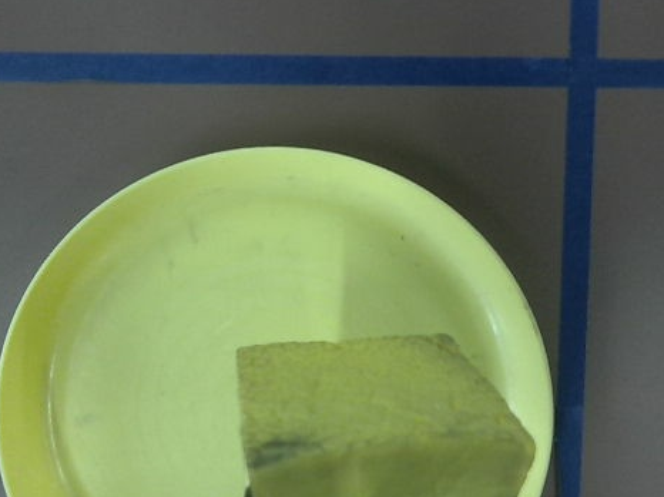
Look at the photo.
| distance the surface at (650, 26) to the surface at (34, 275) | 0.23 m |
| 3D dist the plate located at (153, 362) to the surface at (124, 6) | 0.12 m |
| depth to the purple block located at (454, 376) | Purple block not visible |
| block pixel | (374, 470) |
